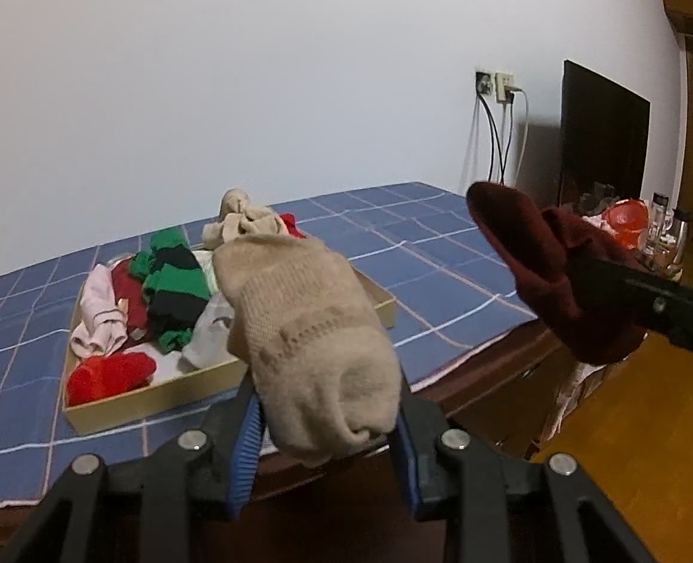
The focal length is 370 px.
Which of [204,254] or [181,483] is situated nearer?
[181,483]

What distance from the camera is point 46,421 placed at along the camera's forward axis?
212 mm

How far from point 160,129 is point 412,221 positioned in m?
0.48

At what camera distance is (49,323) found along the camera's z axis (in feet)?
1.14

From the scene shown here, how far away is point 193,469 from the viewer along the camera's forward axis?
2.66 inches

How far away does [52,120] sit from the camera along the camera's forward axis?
1.473 feet

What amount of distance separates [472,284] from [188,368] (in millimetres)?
301

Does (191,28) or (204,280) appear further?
(191,28)

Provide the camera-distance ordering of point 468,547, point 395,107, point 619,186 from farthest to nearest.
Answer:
1. point 619,186
2. point 395,107
3. point 468,547

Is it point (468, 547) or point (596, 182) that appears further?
point (596, 182)

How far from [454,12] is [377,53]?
0.27 meters

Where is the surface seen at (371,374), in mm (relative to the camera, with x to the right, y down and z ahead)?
(6, 23, 89)

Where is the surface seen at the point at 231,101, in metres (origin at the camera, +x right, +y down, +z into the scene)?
(-0.209, -0.334, 0.594)

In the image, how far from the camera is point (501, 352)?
11.86 inches

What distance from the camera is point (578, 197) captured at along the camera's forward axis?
0.96 m

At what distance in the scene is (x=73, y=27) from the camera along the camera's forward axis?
0.39m

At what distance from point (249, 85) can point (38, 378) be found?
58.7 cm

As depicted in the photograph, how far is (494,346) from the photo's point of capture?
0.30m

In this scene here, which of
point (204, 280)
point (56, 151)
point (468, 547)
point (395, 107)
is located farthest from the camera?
point (395, 107)

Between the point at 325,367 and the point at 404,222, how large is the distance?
0.53m

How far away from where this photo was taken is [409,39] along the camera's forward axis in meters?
0.68

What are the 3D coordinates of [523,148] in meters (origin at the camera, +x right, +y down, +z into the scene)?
(0.543, -0.401, 0.967)

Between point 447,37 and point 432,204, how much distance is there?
0.45m
